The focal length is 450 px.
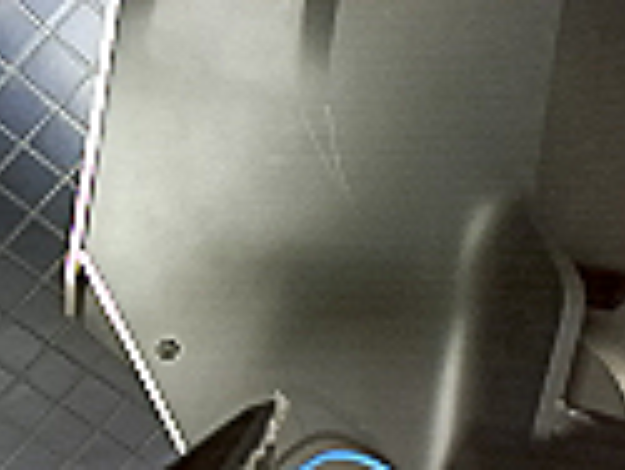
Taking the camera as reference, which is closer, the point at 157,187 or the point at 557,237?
the point at 157,187

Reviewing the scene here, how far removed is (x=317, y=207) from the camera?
0.223 metres

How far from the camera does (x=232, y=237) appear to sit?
217 millimetres

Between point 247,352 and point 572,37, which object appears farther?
point 572,37

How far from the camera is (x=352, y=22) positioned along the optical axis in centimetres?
22.4

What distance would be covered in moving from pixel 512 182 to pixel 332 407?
151mm

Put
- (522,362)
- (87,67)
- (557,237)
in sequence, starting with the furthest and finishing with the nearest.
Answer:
(87,67)
(557,237)
(522,362)

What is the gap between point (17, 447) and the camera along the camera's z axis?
0.520 m

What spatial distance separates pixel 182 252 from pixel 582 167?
0.240 metres

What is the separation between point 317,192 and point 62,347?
43.1 centimetres

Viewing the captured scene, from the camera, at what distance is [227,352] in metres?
0.218

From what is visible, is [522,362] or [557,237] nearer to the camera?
[522,362]

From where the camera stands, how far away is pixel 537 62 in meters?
0.237

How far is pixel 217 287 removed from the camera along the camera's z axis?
0.710 feet

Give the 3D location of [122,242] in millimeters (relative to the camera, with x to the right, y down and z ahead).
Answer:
(-87, 4, 210)

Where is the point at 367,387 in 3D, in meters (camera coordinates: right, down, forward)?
(0.028, 0.079, 0.228)

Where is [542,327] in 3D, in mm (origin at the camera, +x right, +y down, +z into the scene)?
(107, 43, 202)

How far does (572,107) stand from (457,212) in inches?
4.62

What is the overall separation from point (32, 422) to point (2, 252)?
0.650 ft

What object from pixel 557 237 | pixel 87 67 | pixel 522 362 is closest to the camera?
pixel 522 362

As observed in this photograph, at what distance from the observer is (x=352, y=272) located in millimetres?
225

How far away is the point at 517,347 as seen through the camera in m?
0.211
